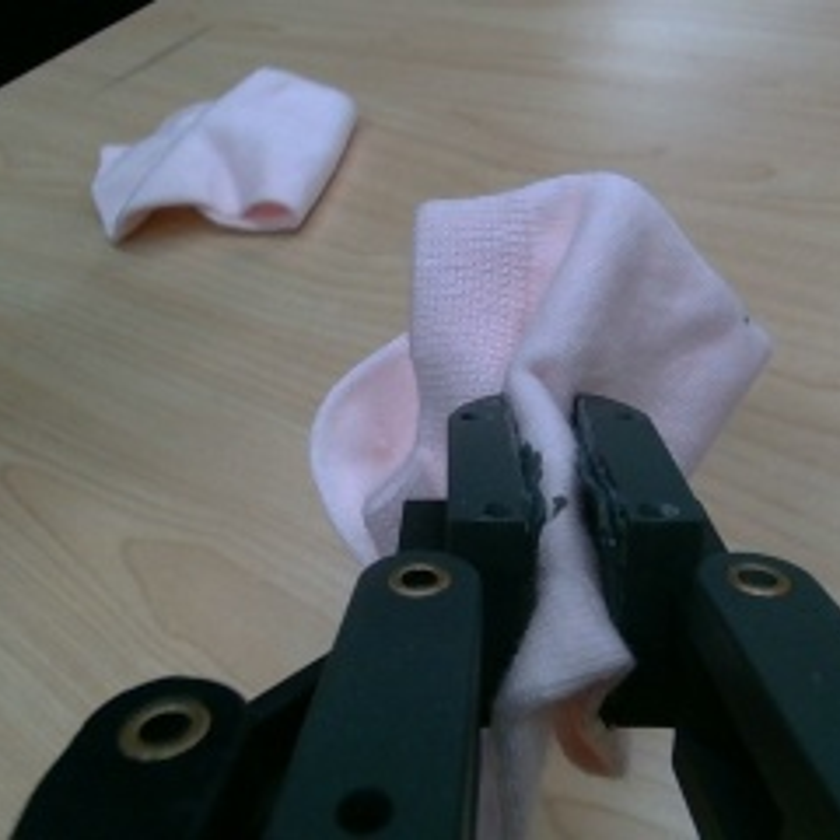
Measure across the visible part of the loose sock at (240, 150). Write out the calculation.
Physical span ≈ 11.0 cm
Opposite edges: (100, 159), (349, 144)
Span in the image = √((349 − 100)² + (159 − 144)²) = 249 px
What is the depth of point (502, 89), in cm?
34.1
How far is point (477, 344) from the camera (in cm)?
9.7
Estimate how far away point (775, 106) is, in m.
0.298
